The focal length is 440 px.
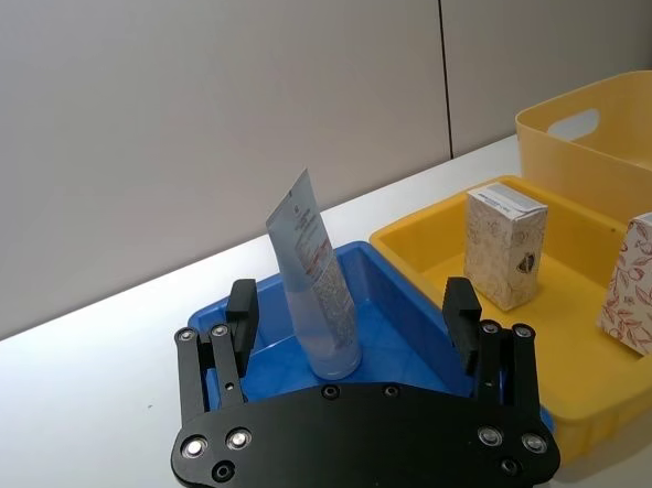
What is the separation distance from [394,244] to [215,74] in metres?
0.248

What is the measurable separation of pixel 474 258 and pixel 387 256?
0.082m

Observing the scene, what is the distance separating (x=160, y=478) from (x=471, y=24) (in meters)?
0.590

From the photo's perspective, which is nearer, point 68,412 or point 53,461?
point 53,461

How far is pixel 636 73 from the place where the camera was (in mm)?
492

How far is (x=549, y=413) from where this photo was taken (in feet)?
0.739

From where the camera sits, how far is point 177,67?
1.378ft

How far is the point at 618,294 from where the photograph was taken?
322 mm

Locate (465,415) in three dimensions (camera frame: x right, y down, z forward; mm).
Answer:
(36, 45, 112)

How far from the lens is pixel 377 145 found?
57.2 cm

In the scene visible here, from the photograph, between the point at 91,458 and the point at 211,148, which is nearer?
the point at 91,458

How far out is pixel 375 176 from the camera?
1.960ft

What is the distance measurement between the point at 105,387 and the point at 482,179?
50.8 cm

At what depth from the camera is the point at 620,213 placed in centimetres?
35.7

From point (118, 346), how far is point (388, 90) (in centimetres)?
42.0

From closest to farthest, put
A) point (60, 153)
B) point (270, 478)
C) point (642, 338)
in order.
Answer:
point (270, 478) → point (642, 338) → point (60, 153)

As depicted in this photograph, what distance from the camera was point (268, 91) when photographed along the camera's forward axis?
472 millimetres

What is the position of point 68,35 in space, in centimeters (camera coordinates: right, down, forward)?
(-22.0, -17.9, 37.1)

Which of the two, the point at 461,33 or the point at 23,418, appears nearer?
the point at 23,418

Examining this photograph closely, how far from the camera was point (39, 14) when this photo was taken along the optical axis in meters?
0.357

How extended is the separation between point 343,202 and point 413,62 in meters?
0.198

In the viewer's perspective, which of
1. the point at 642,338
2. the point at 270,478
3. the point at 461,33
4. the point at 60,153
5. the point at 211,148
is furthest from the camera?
the point at 461,33

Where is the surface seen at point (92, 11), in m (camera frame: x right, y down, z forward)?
(-0.200, -0.199, 0.370)
